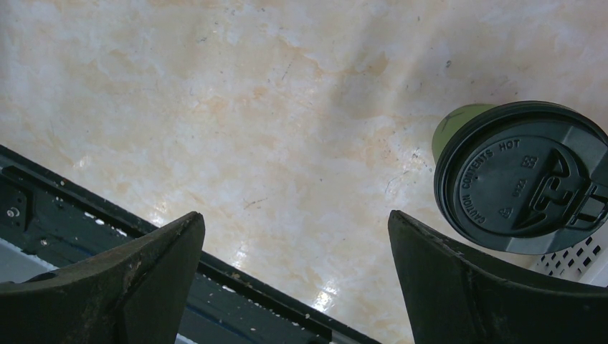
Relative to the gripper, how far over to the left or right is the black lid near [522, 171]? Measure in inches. 4.8 inches to the right to line up with the black lid near [522, 171].
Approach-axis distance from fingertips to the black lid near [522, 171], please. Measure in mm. 27 millimeters ahead.
